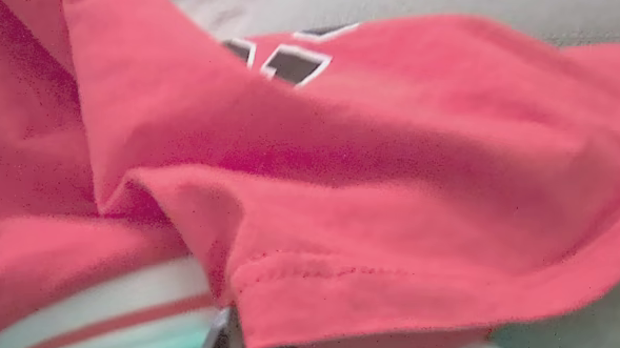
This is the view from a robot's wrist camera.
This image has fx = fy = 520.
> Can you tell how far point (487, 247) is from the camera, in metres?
The camera is 0.145 m from point (487, 247).
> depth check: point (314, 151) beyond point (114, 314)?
Yep
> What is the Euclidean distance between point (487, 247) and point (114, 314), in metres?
Around 0.100 m.
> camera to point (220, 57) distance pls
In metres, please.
Looks like 0.146 m.
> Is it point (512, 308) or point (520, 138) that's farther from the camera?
That would be point (520, 138).
